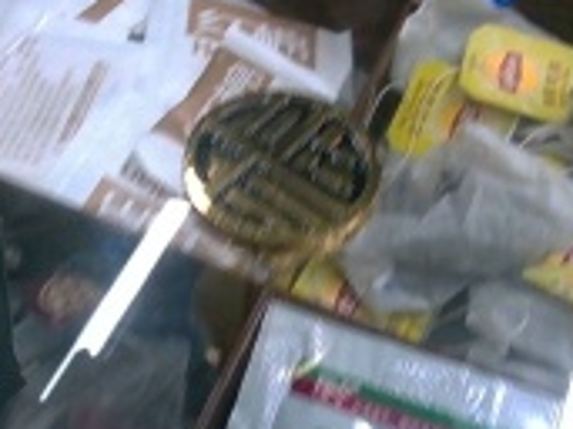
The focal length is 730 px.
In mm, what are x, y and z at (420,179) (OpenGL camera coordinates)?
(31, 8, -174)

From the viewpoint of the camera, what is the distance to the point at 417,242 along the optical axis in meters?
0.163

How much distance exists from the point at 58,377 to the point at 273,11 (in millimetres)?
159

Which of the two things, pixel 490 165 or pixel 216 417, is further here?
pixel 490 165

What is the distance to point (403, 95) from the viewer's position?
0.210 metres

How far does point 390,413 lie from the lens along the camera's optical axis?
0.135 metres

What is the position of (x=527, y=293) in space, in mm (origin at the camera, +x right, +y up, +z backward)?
(50, -17, -156)

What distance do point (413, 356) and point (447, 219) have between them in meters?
0.035

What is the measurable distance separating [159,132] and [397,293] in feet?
0.241

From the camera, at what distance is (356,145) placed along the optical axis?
0.120 metres

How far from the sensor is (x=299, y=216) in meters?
0.112

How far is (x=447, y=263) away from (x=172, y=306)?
0.202ft

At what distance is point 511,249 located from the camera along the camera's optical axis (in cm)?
16.0

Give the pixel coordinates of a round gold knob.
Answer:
[283, 172]

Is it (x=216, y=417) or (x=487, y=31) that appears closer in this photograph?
(x=216, y=417)

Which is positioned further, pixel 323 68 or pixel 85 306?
pixel 323 68

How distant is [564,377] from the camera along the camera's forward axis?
13.8 cm

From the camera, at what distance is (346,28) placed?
248 millimetres
